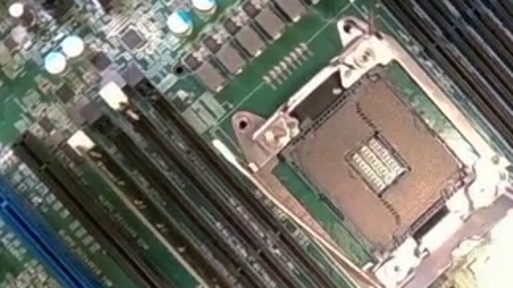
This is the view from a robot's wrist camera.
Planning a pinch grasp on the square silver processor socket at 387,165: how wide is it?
The square silver processor socket at 387,165 is approximately 8.8 centimeters in width.
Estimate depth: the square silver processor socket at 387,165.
The distance between the lens and the square silver processor socket at 387,165 is 24.6 centimeters.
